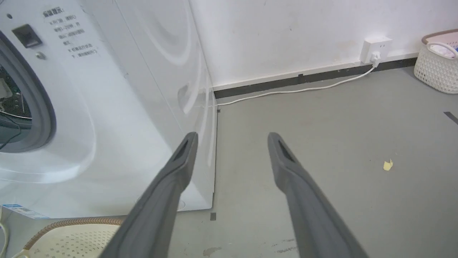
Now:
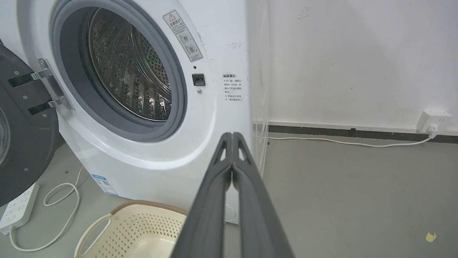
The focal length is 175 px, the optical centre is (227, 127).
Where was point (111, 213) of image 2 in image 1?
[25, 248]
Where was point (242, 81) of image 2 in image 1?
[77, 17]
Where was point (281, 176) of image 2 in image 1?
[235, 142]
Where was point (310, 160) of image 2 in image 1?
[263, 118]
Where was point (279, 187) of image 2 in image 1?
[235, 155]
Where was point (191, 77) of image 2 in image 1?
[14, 34]
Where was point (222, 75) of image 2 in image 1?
[43, 14]
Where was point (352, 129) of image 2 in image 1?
[300, 75]
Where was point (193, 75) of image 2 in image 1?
[14, 31]
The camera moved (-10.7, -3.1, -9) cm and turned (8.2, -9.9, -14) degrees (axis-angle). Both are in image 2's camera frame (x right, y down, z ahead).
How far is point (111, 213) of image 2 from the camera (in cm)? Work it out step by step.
In image 1: (25, 248)
Lens distortion: too large to triangulate
Depth by eye ≈ 47.4 cm
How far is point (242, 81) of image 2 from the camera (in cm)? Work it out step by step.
In image 1: (77, 17)
Lens distortion: too large to triangulate
Depth by eye ≈ 27.9 cm
